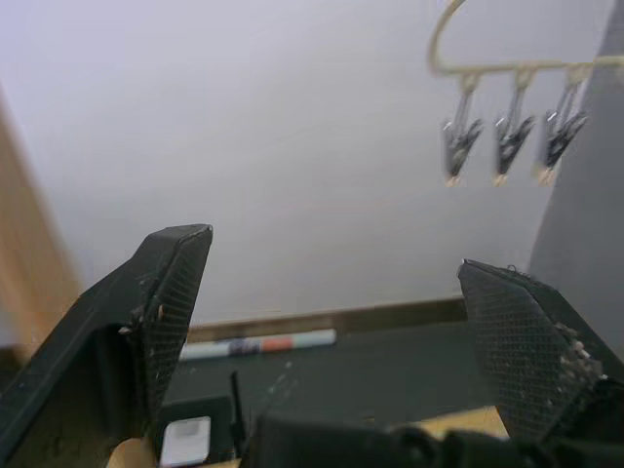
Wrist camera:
Looking at this photo, what's the depth of the spot at (135, 332)? [cm] Answer in JSON.
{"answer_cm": 6.1}
What's the distance from my viewpoint to the spot at (146, 425)? [cm] Answer in JSON.
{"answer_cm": 7.1}
Is the spot at (575, 367) less than 3 cm away from where the picture was taken? Answer in JSON.
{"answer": false}
Depth of the spot at (133, 387) from the viewer? [cm] Answer in JSON.
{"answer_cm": 6.6}
Say the depth of the spot at (529, 382). [cm] Answer in JSON.
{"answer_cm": 7.3}
Is the gap between the camera and the spot at (138, 326) smaller than 10 cm? Answer in JSON.
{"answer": true}
Does the spot at (609, 436) lie beyond 10 cm of the camera? Answer in JSON.
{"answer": false}
